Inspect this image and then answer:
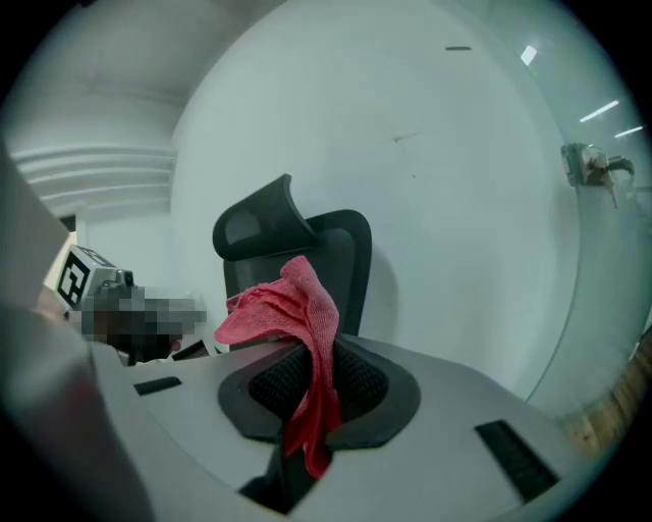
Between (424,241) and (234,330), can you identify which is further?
(424,241)

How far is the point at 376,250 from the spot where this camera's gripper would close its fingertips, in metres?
0.297

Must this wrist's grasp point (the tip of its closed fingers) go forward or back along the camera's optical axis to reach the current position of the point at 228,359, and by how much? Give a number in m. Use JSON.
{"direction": "back", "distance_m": 0.044}

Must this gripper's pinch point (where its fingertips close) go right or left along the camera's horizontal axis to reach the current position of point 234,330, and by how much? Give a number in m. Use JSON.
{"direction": "left", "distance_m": 0.061}

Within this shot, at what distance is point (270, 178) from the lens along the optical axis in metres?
0.475

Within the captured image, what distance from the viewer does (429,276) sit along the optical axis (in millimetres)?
317

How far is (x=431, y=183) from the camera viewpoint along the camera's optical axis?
277mm

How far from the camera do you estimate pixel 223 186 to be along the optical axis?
2.019 feet

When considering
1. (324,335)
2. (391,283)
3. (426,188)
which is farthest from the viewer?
(391,283)

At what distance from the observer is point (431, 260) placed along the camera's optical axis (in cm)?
30.9

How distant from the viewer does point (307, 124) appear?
14.80 inches

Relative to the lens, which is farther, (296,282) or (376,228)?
(376,228)

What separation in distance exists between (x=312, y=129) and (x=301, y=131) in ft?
0.136

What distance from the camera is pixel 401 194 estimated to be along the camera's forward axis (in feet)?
1.024

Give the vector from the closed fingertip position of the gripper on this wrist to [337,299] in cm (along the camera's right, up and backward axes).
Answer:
(3.0, -2.9, -19.9)

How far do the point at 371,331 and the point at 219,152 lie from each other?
1.034 metres

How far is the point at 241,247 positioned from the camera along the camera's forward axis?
1.339 feet

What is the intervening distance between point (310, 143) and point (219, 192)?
1.788ft

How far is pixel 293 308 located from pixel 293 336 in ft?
0.063

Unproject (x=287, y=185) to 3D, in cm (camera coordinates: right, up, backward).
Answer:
(-7.5, 14.3, -27.7)

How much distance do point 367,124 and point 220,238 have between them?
506mm

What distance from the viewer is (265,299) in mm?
102

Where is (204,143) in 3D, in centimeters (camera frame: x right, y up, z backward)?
(-76.7, 72.7, -67.5)

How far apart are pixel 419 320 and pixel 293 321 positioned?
374 mm

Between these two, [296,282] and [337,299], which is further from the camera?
[337,299]

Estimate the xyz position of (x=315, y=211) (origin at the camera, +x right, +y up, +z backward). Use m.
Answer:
(-0.031, 0.133, -0.419)

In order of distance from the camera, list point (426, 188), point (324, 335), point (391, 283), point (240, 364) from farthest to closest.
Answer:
point (391, 283)
point (426, 188)
point (324, 335)
point (240, 364)
